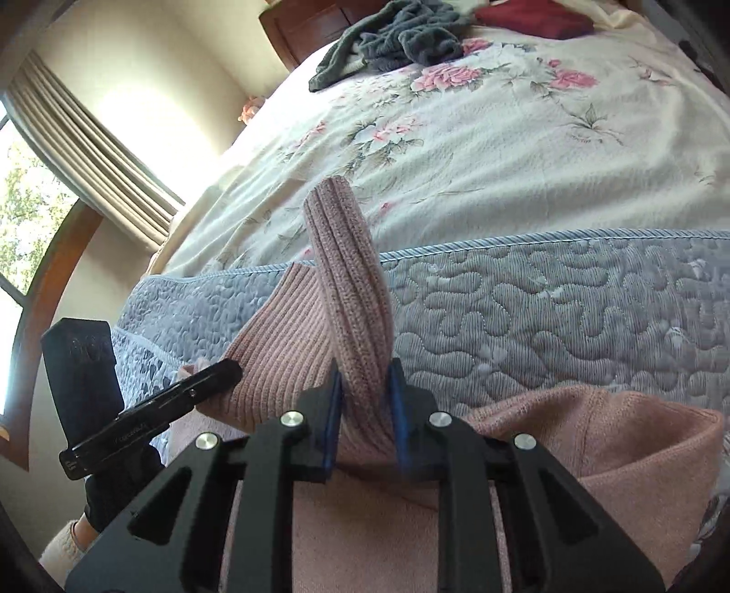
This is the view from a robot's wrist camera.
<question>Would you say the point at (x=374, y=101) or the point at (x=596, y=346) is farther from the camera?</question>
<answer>The point at (x=374, y=101) lies farther out.</answer>
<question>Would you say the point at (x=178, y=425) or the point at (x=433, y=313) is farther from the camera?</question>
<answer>The point at (x=178, y=425) lies farther out.</answer>
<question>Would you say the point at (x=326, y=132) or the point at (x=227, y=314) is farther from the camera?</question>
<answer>The point at (x=326, y=132) lies farther out.</answer>
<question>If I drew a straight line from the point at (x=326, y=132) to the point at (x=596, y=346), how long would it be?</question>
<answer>roughly 21.4 inches</answer>
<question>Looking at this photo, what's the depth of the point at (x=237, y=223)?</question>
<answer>Maybe 18.2 inches.</answer>
